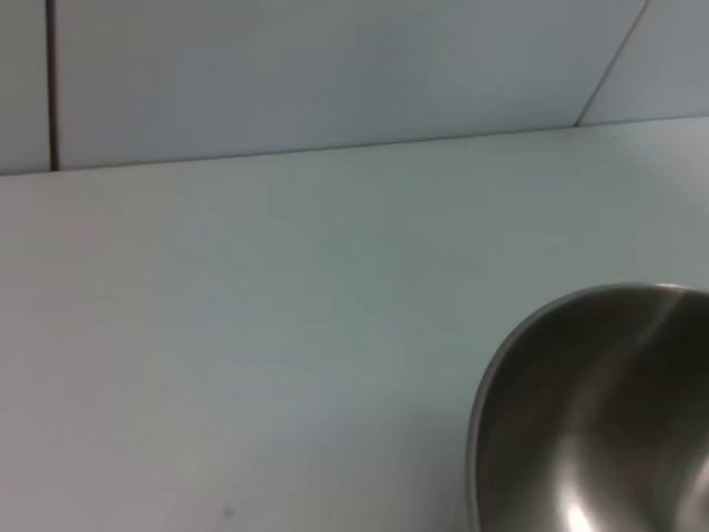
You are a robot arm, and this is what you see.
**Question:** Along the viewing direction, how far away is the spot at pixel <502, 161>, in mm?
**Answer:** The range from the camera to the spot at pixel <502, 161> is 485 mm.

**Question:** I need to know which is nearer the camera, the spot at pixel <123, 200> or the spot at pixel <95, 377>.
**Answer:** In the depth comparison of the spot at pixel <123, 200> and the spot at pixel <95, 377>, the closer one is the spot at pixel <95, 377>.

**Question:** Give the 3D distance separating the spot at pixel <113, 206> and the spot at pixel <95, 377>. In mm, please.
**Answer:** Straight-line distance, the spot at pixel <113, 206> to the spot at pixel <95, 377>: 107 mm.

